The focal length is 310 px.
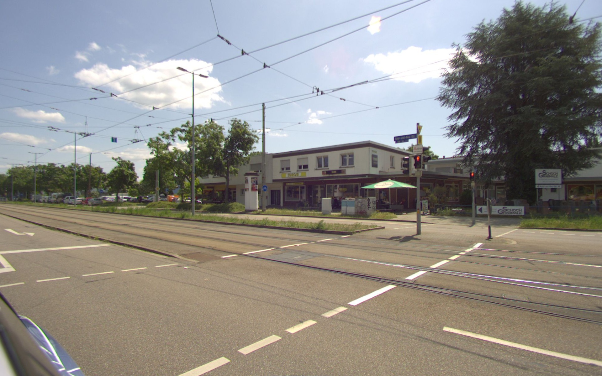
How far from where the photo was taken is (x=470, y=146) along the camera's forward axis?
1238 inches

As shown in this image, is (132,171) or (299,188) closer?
(299,188)

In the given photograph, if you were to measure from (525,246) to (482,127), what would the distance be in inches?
951

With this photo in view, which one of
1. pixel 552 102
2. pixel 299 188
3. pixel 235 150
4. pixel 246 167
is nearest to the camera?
pixel 552 102

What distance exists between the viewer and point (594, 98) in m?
22.6

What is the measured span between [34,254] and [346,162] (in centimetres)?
3576

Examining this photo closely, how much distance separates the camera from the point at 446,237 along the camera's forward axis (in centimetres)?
1136

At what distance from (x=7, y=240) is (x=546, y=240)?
19.4m

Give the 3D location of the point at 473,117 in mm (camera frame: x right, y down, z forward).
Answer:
(16463, -6214, 29008)

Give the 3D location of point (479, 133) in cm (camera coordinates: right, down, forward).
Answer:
(1921, -543, 3283)

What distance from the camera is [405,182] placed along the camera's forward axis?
32.0 m

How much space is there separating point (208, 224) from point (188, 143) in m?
21.0

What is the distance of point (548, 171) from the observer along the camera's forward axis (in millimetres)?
26354

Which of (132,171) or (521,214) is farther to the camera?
(132,171)

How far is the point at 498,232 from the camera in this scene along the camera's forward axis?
1418 centimetres

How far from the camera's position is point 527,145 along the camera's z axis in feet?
82.5

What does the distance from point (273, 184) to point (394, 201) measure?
16898 mm

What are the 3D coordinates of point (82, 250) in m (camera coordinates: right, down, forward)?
(-6.13, 1.78, 8.96)

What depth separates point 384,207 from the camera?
1129 inches

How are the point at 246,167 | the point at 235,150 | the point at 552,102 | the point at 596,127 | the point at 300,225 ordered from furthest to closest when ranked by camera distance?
1. the point at 246,167
2. the point at 235,150
3. the point at 552,102
4. the point at 596,127
5. the point at 300,225

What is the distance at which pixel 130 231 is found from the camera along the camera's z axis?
14726mm

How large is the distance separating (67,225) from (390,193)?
2458 centimetres

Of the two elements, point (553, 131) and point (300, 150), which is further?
point (300, 150)
